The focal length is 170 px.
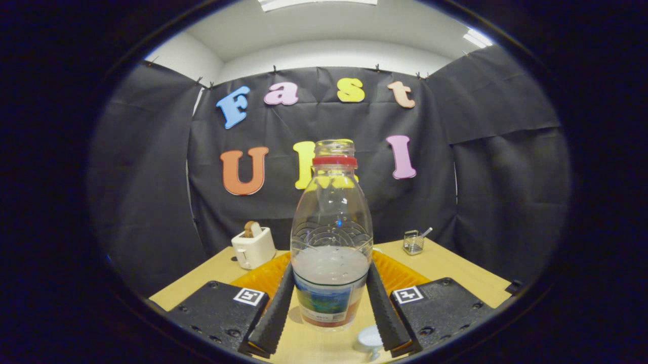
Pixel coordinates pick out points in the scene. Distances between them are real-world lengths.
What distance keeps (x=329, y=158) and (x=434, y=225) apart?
944mm

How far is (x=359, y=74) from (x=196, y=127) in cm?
105.8

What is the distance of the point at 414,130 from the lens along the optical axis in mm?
756

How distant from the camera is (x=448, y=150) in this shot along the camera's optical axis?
757mm

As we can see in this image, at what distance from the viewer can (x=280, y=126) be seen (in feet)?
2.515

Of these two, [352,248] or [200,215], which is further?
[200,215]

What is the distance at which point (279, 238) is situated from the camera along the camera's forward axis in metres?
0.786

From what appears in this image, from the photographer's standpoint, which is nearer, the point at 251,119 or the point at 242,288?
the point at 242,288

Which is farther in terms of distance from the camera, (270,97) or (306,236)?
(270,97)

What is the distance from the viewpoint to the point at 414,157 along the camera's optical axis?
2.535ft

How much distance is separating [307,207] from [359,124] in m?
0.791

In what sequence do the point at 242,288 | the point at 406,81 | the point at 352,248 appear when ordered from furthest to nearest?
the point at 406,81 → the point at 352,248 → the point at 242,288

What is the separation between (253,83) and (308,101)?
1.387 ft

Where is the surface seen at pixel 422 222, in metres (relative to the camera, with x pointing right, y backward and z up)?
(0.514, -0.786, -0.211)

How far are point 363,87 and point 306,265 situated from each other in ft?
3.272

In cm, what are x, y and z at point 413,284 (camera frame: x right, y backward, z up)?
(5.4, -7.7, -6.9)

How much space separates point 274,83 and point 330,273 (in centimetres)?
107.2

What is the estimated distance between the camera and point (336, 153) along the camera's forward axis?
4.02 inches

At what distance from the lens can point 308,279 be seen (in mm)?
92

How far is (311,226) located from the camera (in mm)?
99

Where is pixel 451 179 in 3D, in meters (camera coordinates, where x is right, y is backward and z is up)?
(0.709, -0.764, 0.062)

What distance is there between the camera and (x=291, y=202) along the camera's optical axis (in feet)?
2.563

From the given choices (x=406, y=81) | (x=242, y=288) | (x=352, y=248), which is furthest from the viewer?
(x=406, y=81)
